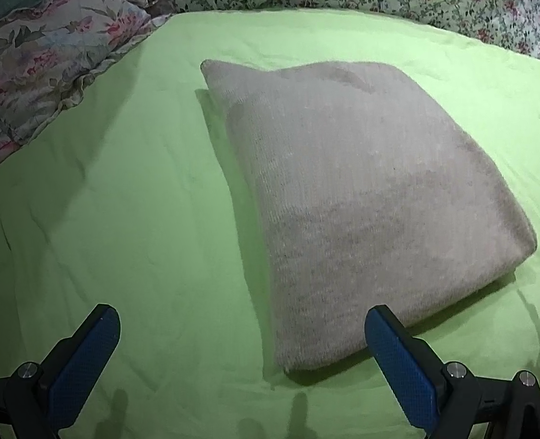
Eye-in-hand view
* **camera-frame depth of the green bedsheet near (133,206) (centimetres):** 25.5
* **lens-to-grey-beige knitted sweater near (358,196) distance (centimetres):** 19.6
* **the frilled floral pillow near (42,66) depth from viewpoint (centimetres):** 32.5
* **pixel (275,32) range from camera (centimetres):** 42.8
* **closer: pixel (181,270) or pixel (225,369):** pixel (225,369)
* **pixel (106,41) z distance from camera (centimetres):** 40.4
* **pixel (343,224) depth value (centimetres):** 19.0
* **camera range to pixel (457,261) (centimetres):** 18.9
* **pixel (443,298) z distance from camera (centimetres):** 17.4
